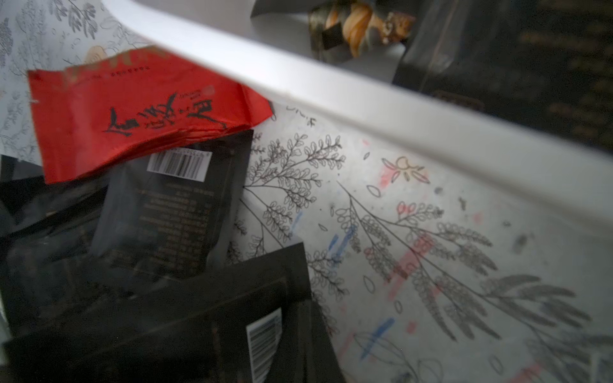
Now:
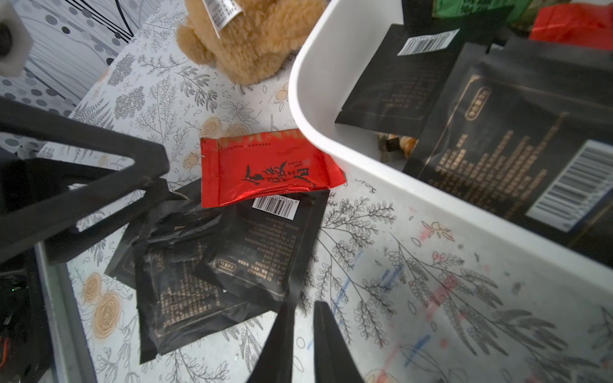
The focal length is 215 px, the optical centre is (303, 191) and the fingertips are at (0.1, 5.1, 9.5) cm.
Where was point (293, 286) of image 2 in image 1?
[216, 272]
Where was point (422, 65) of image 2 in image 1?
out of view
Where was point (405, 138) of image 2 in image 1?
[354, 21]
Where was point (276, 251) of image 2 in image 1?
[185, 229]
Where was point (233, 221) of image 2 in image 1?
[123, 194]
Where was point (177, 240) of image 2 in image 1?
[52, 231]
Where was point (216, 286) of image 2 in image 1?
[112, 286]
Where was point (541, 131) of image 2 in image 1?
out of view
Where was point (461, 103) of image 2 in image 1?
out of view
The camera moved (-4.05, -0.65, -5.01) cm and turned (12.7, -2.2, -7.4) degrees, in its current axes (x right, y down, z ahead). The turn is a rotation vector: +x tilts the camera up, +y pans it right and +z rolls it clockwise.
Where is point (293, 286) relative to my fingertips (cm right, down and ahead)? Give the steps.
In image 1: (216, 272)
Lens distortion: small
With the camera's turn undone = (216, 272) rotated by (-12.7, 2.2, 7.4) degrees = (203, 317)
Disparity in x = 203 - 293 = -90 px
Pixels from centre = 203 - 303 = -100 px
Depth = (focal length * move right - pixels from centre * move ahead) / disparity = (215 * (-4.05) - (-100) * (-5.01)) / (-90) = (-870.75 - 501) / (-90) = -1371.75 / (-90) = 15.2 cm
Right of the camera: about -0.7 cm
Down from the camera: about 6.3 cm
Offset = (right, down, depth) - fingertips = (-0.7, 6.3, 15.2) - (0.1, 5.1, 9.5) = (-0.8, 1.2, 5.7) cm
Between the fingers? no
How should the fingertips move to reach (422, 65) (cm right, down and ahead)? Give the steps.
In image 1: out of view, so can't triangulate
Estimated depth: about 13.8 cm
Right of the camera: about 7.6 cm
Down from the camera: about -7.5 cm
Offset = (right, down, depth) - fingertips = (7.6, -7.5, 13.8) - (0.1, 5.1, 9.5) = (7.5, -12.6, 4.3) cm
Between the fingers? no
